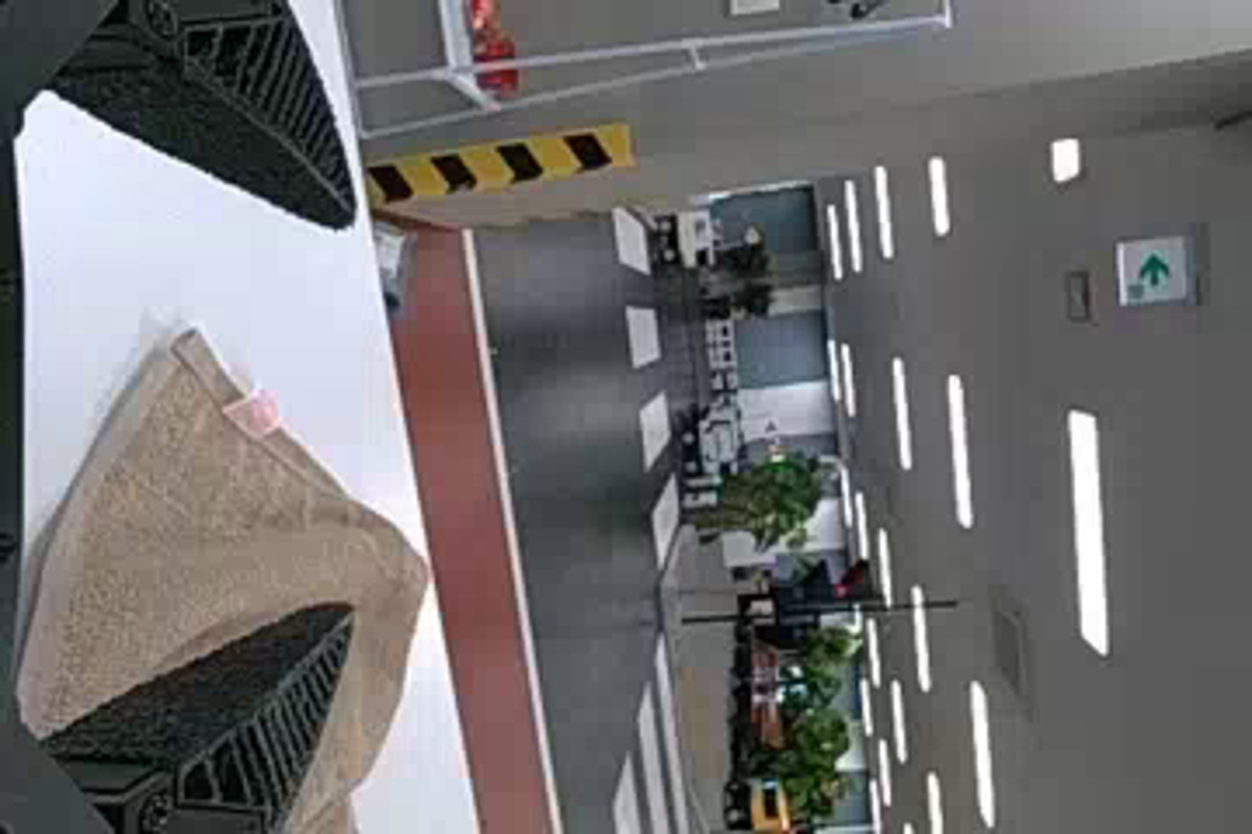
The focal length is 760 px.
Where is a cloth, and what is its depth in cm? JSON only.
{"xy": [210, 536], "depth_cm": 34.4}
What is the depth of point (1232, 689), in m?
2.819
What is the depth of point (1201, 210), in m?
2.681
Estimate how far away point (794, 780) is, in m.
9.065
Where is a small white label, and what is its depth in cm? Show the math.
Location: (1159, 279)
Edges: (1122, 274), (1191, 268)
Span in the image = √((1191 − 1122)² + (274 − 268)²) = 69 px
Physical span ≈ 23.4 cm
Distance = focal length × physical span / span in the image = 760 × 23.4 / 69 = 257.7 cm
